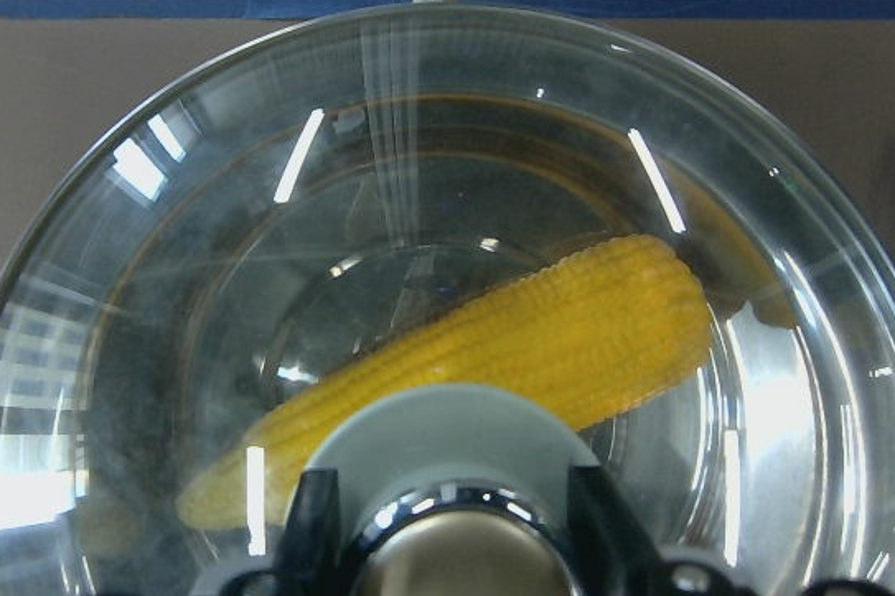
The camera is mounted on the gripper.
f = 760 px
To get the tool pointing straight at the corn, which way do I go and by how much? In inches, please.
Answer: Translate 1.8 in to the right and 0.8 in up.
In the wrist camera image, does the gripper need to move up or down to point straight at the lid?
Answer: Shift up.
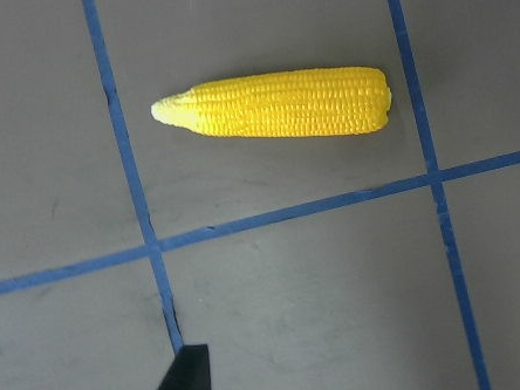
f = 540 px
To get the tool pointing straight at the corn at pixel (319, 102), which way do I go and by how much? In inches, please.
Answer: Translate 0.8 in to the left and 2.9 in up.
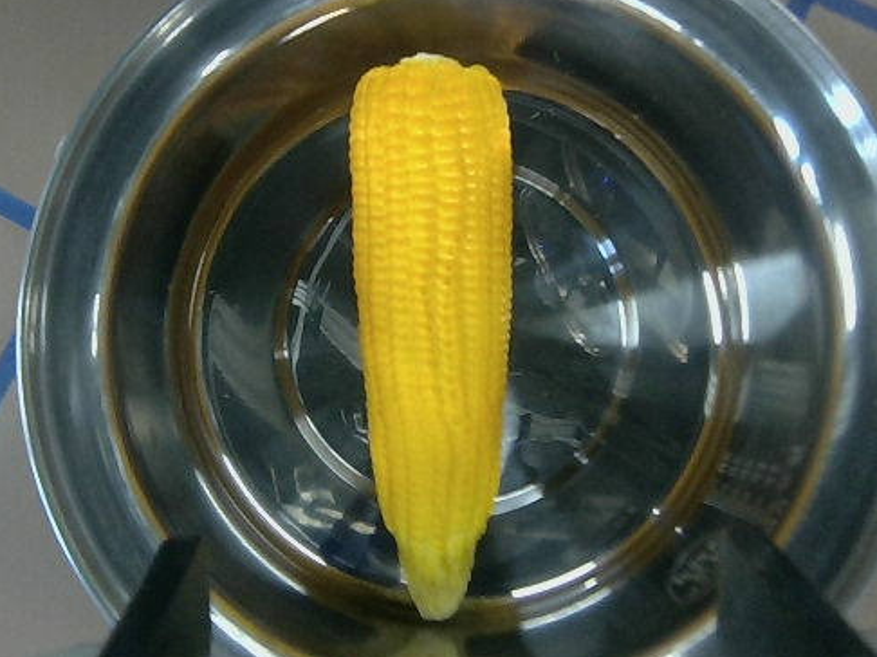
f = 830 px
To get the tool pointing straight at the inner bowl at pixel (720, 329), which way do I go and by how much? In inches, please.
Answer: Translate 3.8 in to the right and 0.8 in up.
